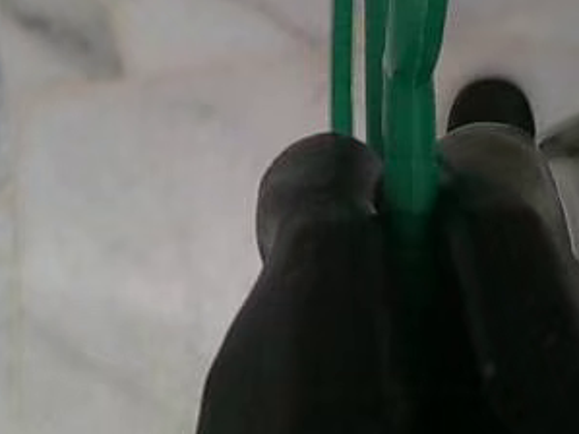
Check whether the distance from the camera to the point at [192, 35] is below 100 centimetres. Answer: yes
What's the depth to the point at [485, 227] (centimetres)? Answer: ~7.0 centimetres
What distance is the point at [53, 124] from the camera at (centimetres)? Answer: ~65.6 centimetres
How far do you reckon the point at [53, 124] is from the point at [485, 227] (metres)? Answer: ~0.628 metres
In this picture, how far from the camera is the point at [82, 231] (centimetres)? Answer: ~67.2 centimetres
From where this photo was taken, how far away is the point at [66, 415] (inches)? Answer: ~27.8 inches
